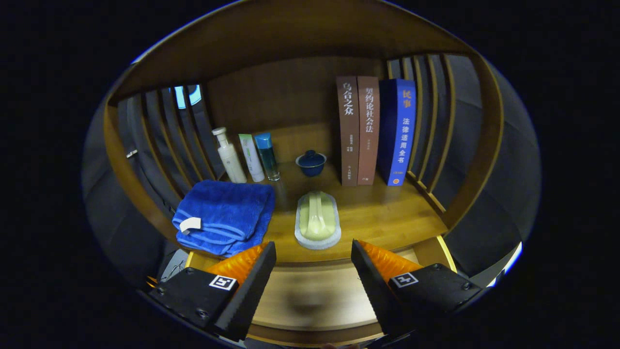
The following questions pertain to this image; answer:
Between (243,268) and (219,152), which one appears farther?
(219,152)

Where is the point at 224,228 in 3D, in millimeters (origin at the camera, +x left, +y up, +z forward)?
(139, -84, 208)

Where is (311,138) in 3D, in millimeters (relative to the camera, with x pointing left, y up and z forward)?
(7, 137, 436)

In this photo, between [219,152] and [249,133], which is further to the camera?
[249,133]

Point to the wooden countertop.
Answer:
(387, 218)

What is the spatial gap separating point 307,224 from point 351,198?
12.6 centimetres

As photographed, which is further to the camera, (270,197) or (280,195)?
(280,195)

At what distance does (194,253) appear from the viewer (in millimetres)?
217

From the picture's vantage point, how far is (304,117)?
0.393 metres

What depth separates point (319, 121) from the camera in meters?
0.403

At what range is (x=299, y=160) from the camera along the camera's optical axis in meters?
0.384

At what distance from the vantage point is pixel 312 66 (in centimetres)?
29.7

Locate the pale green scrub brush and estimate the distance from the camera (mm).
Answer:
(317,220), 219 mm

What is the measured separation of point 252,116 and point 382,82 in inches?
13.30

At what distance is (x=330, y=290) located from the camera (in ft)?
0.745

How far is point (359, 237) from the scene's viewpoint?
0.762 feet

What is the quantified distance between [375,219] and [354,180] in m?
0.115

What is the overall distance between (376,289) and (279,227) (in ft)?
0.735

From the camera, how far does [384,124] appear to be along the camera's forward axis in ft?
0.944
